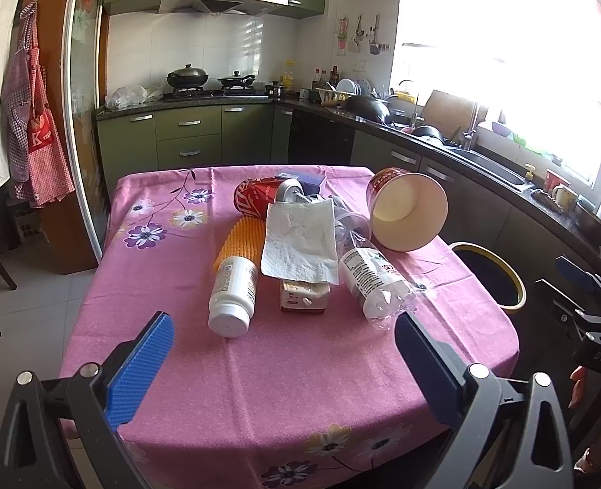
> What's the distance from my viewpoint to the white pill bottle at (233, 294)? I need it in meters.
0.25 metres
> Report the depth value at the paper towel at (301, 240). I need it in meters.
0.34 metres
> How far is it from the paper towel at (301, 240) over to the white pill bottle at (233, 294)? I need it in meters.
0.13 metres
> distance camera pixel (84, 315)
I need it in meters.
0.23 metres
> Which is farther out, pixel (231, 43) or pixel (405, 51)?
Pixel (231, 43)
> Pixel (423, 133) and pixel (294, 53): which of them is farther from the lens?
Pixel (294, 53)
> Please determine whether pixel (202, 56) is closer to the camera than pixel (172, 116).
No
